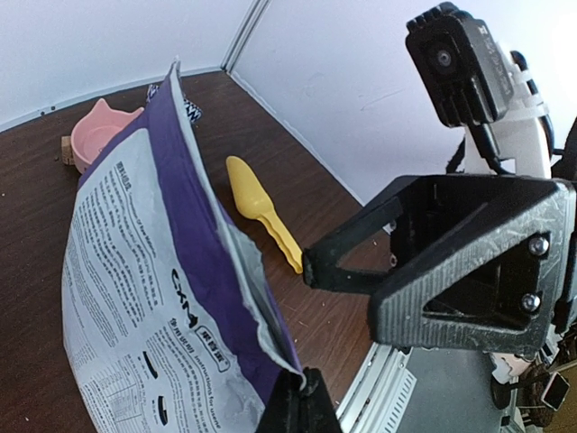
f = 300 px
**How far off is pixel (388, 324) from whoever took this picture in mm? A rough figure will do.**
roughly 77 millimeters

**Which one is farther, camera-wise: pixel (68, 139) or pixel (226, 410)?**
pixel (68, 139)

**Which sits in front relative to the camera, pixel (451, 236) or pixel (106, 25)?**
pixel (451, 236)

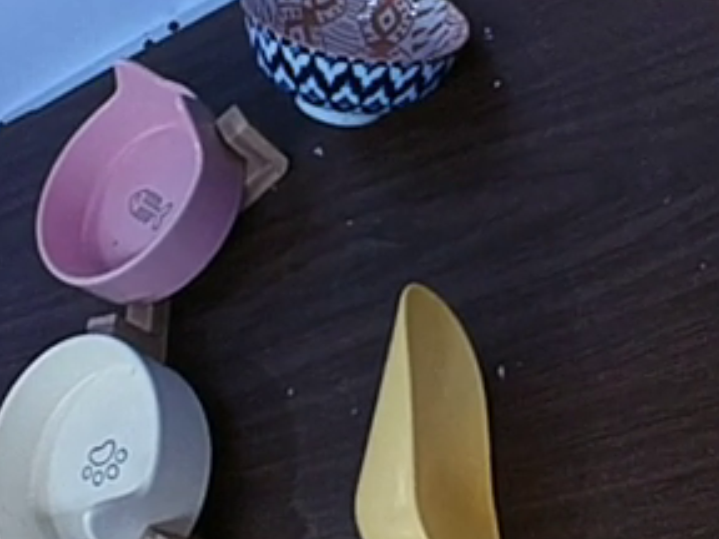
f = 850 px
**How far off is pixel (6, 517) from whoever took this picture in mm? A rough figure will do.**
roughly 402 millimeters

**Which one is farther, camera-wise: pixel (415, 435) or pixel (215, 53)?**
pixel (215, 53)

**Which sits in front relative to the camera, pixel (43, 370) or pixel (620, 305)?**
pixel (620, 305)

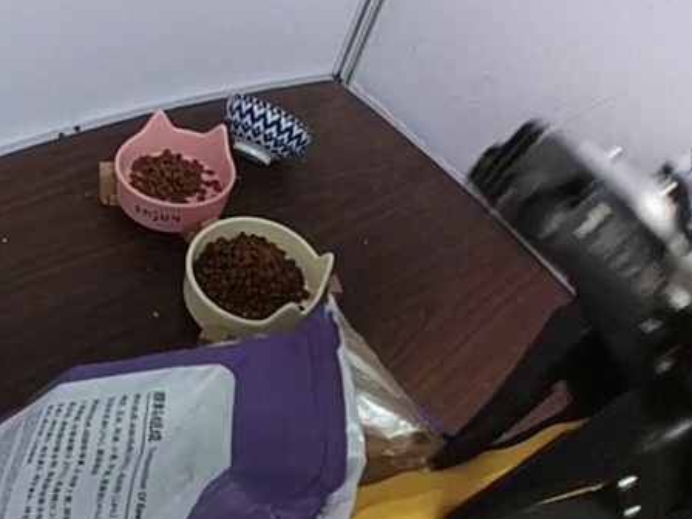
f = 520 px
**How far off is pixel (654, 430) from whoever took this picture in mm? A rough figure will do.**
roughly 119 millimeters

**Which one is farther, camera-wise: pixel (82, 207) or pixel (91, 510)?**
pixel (82, 207)

**Which sits in front relative to the camera, pixel (451, 413) or pixel (263, 437)?**
pixel (263, 437)

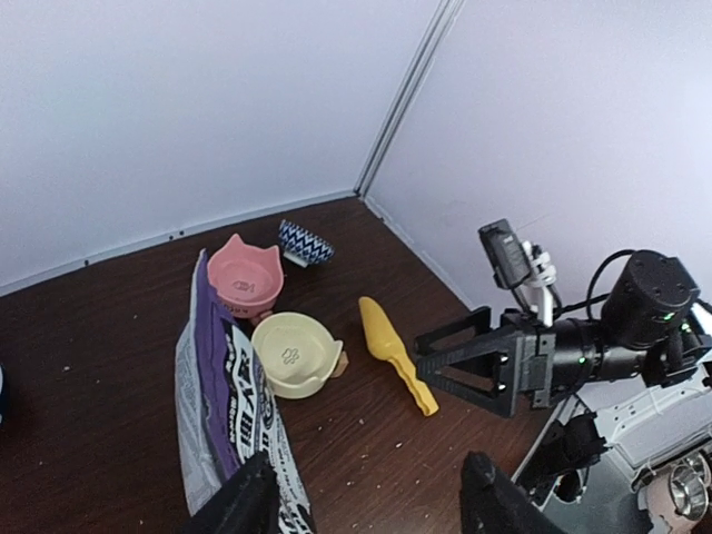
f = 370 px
**How far off is pixel (387, 15) from whoever took this picture in mm? A rough figure will do.**
roughly 607 millimeters

**Which one is farther, camera-wise: pixel (527, 70) or pixel (387, 471)?**
pixel (527, 70)

**Which sits in front relative to the camera, pixel (154, 488) or pixel (508, 183)?**
pixel (154, 488)

